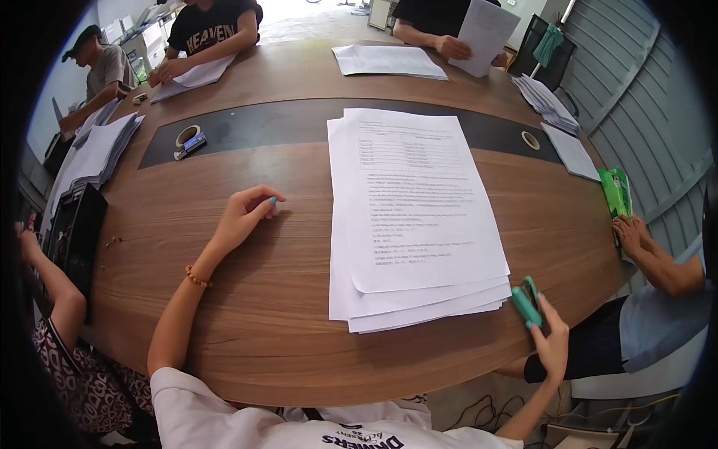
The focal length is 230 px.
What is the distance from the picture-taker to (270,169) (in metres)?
0.36

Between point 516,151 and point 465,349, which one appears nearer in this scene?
point 465,349

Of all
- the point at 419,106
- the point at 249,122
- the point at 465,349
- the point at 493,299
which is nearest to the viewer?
the point at 493,299

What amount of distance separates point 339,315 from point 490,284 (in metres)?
0.19

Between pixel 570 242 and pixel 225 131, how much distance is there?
0.79 m

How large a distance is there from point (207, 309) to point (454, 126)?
1.657 feet

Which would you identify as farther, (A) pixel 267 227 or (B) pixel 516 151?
(B) pixel 516 151

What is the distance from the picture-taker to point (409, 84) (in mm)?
534

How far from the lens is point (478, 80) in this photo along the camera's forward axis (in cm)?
65.2

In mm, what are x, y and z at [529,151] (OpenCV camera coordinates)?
(442, -210, 501)

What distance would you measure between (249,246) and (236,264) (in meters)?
0.03

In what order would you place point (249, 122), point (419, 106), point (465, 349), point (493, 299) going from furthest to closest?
point (419, 106) > point (249, 122) > point (465, 349) > point (493, 299)

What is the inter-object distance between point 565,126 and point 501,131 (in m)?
0.47

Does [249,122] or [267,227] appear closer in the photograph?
[267,227]

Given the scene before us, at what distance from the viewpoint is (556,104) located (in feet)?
2.02

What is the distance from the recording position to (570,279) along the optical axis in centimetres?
32.4

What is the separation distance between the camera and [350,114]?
352mm

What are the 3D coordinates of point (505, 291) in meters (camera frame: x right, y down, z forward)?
(0.179, 0.084, 0.255)

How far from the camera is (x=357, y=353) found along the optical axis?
0.27 m

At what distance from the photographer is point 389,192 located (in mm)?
300

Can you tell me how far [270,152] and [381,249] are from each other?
0.893 ft

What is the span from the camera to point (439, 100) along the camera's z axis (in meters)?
0.51

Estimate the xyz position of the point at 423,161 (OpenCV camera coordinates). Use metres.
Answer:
(0.082, -0.100, 0.333)
